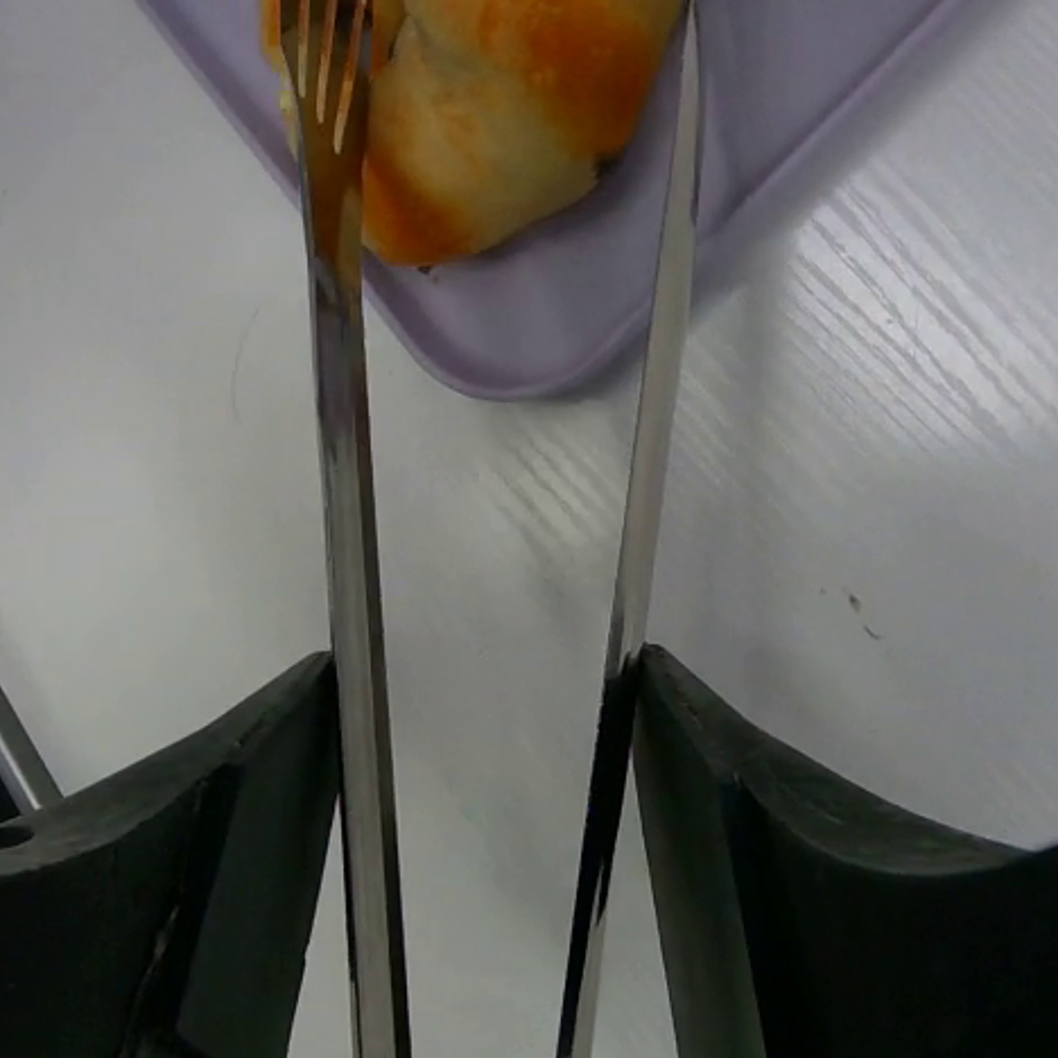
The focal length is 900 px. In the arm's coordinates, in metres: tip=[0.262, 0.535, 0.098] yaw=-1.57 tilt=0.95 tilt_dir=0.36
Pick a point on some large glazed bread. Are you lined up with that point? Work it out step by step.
Large glazed bread: pixel (482, 114)
Spot straight below the gripper: (606, 633)
Error right in the image ≈ -0.010 m
Error up in the image ≈ 0.102 m
Image right, in the arm's axes = (cos(yaw), sin(yaw)) = (cos(-1.57), sin(-1.57)) = (0.001, -1.000)
Image up, in the arm's axes = (-sin(yaw), cos(yaw)) = (1.000, 0.001)
Move = error right · image right + error up · image up = -0.010 · (0.001, -1.000) + 0.102 · (1.000, 0.001) = (0.102, 0.010) m
Goal = tip + move = (0.262, 0.535) + (0.102, 0.010) = (0.364, 0.545) m
Length of the move = √(0.102² + 0.010²) = 0.102 m
Lined up (within 0.02 m)? 0.102 ≥ 0.02, so no
